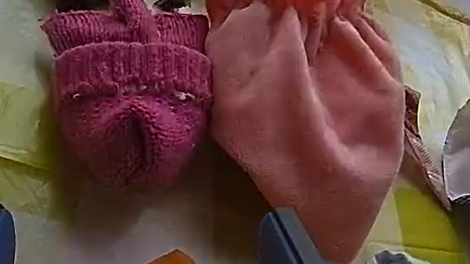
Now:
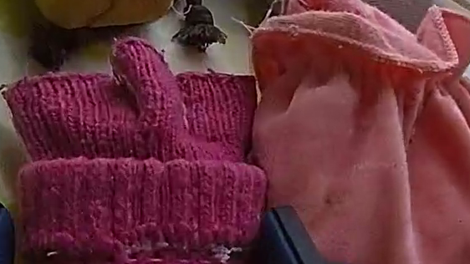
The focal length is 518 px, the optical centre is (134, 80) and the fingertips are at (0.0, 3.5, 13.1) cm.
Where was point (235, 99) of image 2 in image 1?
[193, 27]
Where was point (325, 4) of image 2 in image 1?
out of view
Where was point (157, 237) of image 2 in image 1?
[139, 83]
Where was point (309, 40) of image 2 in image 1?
out of view
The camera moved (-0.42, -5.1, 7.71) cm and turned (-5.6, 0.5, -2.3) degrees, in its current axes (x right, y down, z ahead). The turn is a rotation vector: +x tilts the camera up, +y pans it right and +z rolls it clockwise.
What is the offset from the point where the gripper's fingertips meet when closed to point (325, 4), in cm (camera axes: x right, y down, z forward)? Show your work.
Same point in image 1: out of view, so can't triangulate
Estimated depth ≈ 14.3 cm
Right of the camera ≈ 5.6 cm
Down from the camera ≈ -2.2 cm
Offset = (right, down, depth) - fingertips = (5.6, -2.2, 14.3) - (0.0, 3.5, 13.1) = (5.6, -5.7, 1.2) cm
Between the fingers? no
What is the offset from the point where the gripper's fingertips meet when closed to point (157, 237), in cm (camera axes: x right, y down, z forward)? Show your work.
Same point in image 1: (139, 83)
Lens distortion: small
Without the rotation = (139, 83) rotated by (5.6, -0.5, 2.3) degrees = (135, 32)
Shift in y = 32 - 237 = -205 px
Pixels from centre = 32 - 80 = -48 px
Depth = (focal length × move down - pixels from centre × move ahead) / shift = (518 × (-5.1) - (-48) × 7.71) / (-205) = (-2641.8 - (-370.08)) / (-205) = -2271.72 / (-205) = 11.1 cm
Right of the camera = (x - centre x) × depth / focal length = (157 - 134) × 11.1 / 518 = 0.5 cm
Down from the camera = (y - centre y) × depth / focal length = (237 - 80) × 11.1 / 518 = 3.4 cm
Offset = (right, down, depth) - fingertips = (0.5, 3.4, 11.1) - (0.0, 3.5, 13.1) = (0.5, -0.1, -2.0) cm
Between the fingers? yes
